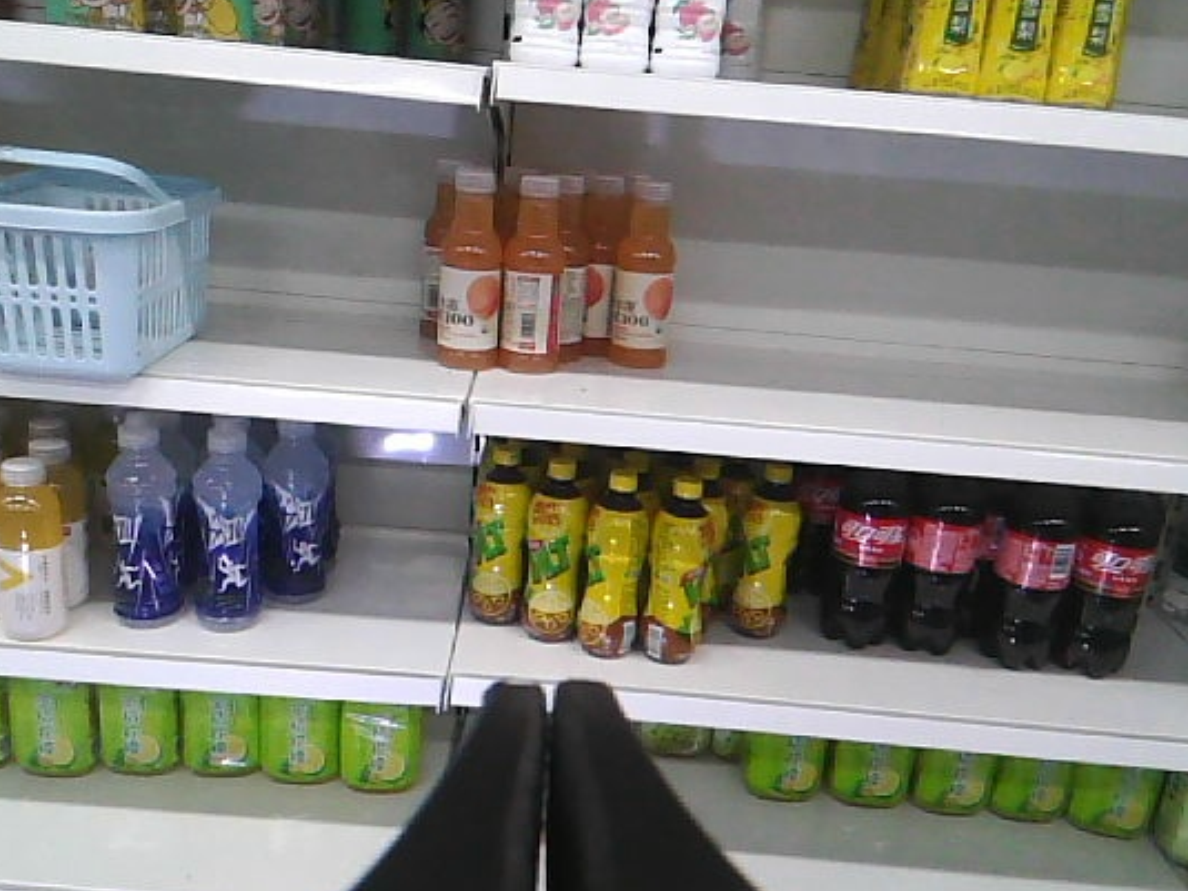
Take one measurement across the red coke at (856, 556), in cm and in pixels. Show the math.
Real size: about 7.5 cm
Edge pixels: (831, 552), (898, 564)
Size in pixels = sqrt((898 - 831)^2 + (564 - 552)^2) = 68 px
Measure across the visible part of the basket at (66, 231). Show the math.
Real size: about 19.6 cm
Edge pixels: (50, 375), (76, 154)
Size in pixels = sqrt((76 - 50)^2 + (375 - 154)^2) = 223 px
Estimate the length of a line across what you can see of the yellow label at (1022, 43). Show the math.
Real size: about 5.6 cm
Edge pixels: (986, 38), (1048, 47)
Size in pixels = sqrt((1048 - 986)^2 + (47 - 38)^2) = 63 px
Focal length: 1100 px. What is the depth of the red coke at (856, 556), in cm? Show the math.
Distance from the camera = focal length * real size / size in pixels = 1100 * 7.5 / 68 = 121.3 cm
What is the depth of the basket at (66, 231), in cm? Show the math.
Distance from the camera = focal length * real size / size in pixels = 1100 * 19.6 / 223 = 96.7 cm
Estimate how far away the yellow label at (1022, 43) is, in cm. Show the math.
Distance from the camera = focal length * real size / size in pixels = 1100 * 5.6 / 63 = 97.8 cm
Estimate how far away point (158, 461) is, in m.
1.150
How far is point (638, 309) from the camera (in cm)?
119.2
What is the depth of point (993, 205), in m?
1.303
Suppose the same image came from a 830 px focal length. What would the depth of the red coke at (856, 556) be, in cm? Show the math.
Distance from the camera = focal length * real size / size in pixels = 830 * 7.5 / 68 = 91.5 cm
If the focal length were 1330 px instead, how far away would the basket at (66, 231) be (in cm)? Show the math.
Distance from the camera = focal length * real size / size in pixels = 1330 * 19.6 / 223 = 116.9 cm
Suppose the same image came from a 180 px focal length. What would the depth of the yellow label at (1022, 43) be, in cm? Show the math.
Distance from the camera = focal length * real size / size in pixels = 180 * 5.6 / 63 = 16.0 cm
